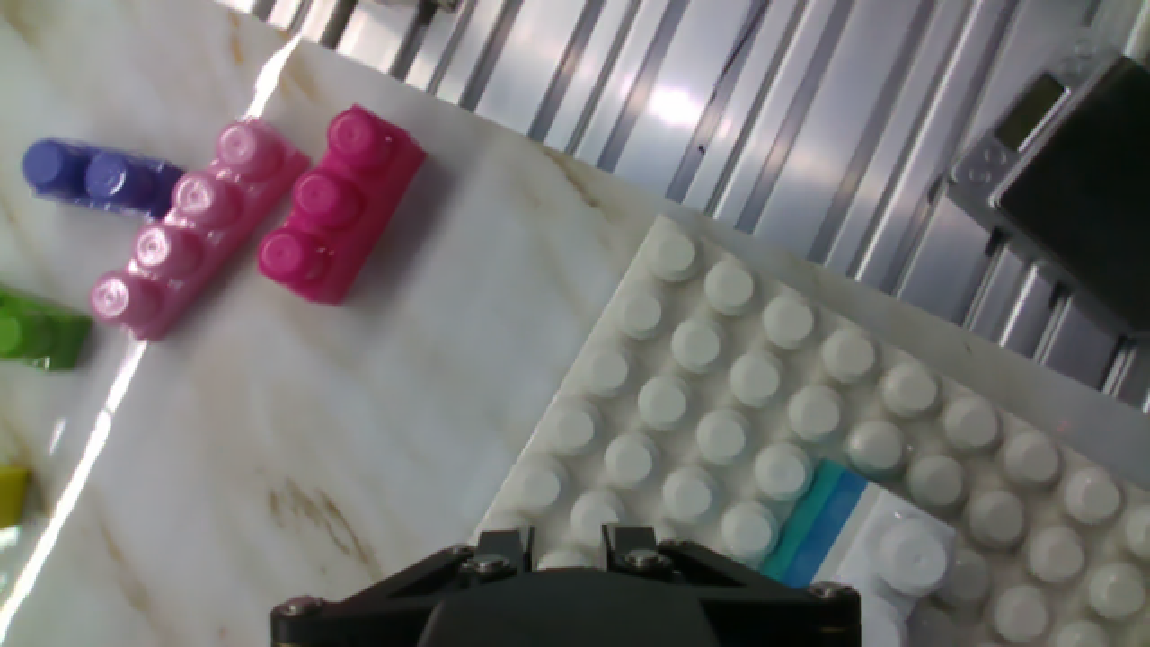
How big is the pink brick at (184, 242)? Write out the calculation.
True size ≈ 11.8 cm
Edges: (117, 322), (278, 133)
Apparent size = √((278 − 117)² + (322 − 133)²) = 248 px
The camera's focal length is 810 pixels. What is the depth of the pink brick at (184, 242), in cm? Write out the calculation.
Distance from the camera = focal length × true size / apparent size = 810 × 11.8 / 248 = 38.5 cm
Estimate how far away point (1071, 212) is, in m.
0.405
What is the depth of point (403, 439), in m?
0.420
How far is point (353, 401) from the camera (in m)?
0.421
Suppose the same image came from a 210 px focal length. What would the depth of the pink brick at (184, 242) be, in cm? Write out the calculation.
Distance from the camera = focal length × true size / apparent size = 210 × 11.8 / 248 = 10.0 cm
